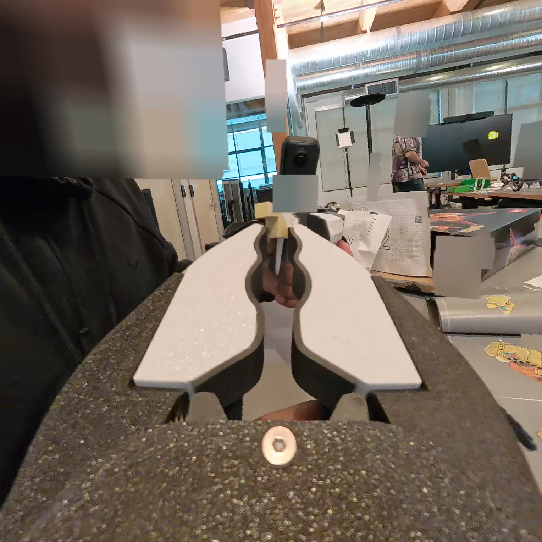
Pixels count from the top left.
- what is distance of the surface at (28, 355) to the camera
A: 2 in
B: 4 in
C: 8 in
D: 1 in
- C
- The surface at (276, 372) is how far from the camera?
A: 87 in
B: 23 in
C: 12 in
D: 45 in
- C
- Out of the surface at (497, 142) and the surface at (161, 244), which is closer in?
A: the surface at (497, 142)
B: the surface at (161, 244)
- B
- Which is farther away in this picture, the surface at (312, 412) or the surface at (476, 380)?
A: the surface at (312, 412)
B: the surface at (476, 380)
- A
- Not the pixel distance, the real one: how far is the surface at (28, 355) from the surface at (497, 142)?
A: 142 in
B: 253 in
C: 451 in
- B
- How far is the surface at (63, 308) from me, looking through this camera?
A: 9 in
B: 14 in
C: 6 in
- A
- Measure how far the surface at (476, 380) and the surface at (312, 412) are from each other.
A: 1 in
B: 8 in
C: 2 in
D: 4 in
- B
